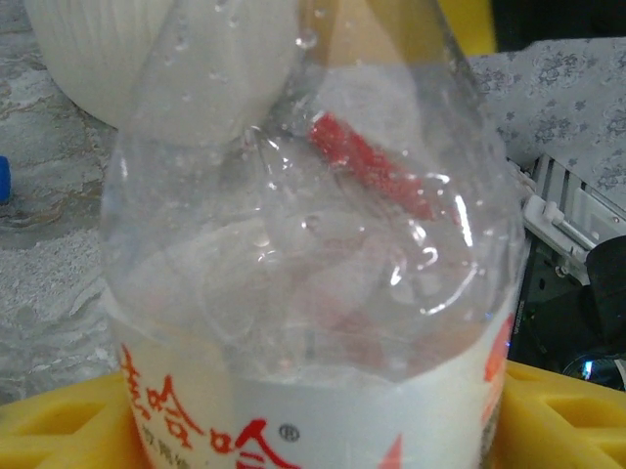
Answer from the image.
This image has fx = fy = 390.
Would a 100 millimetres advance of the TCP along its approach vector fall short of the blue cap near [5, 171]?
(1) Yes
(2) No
1
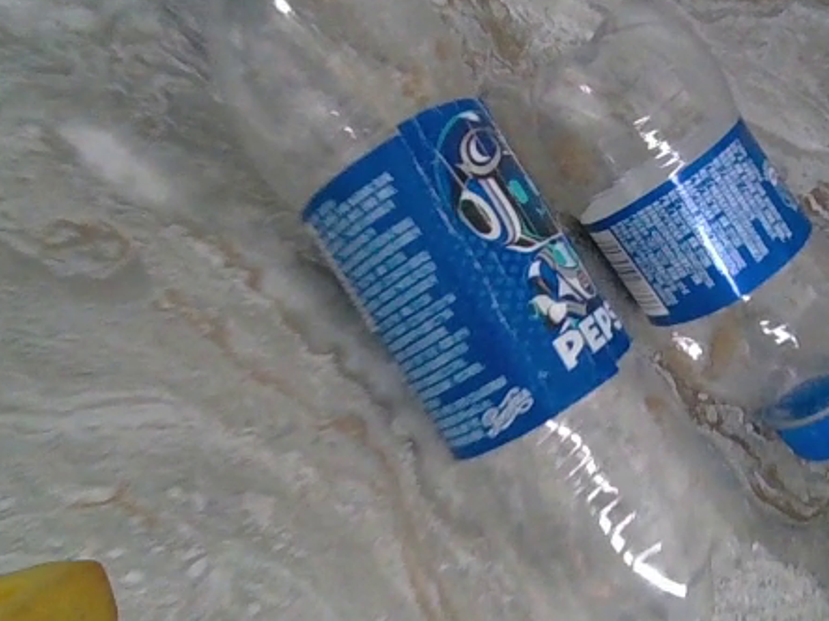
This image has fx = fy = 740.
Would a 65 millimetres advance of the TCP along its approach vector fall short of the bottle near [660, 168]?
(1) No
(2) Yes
2
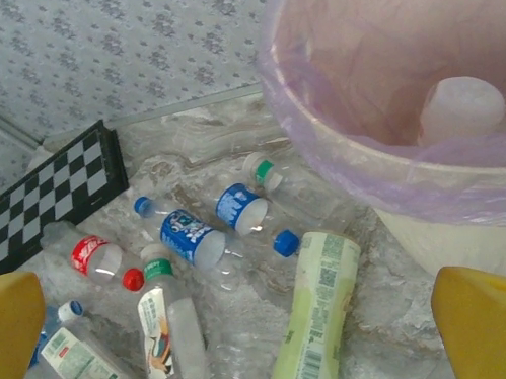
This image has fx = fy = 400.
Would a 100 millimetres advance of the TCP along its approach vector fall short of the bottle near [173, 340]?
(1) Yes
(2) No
1
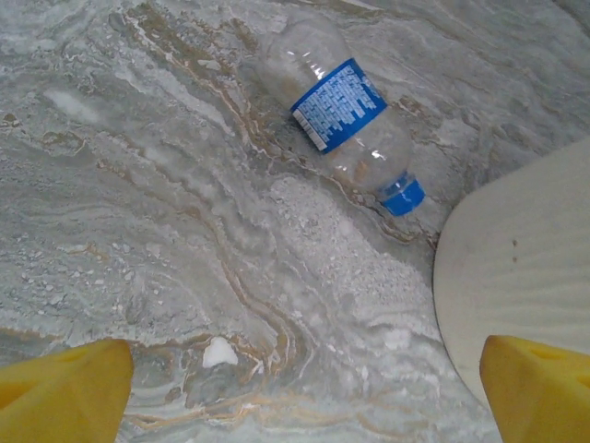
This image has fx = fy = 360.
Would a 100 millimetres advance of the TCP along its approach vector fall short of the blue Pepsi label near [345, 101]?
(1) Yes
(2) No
1
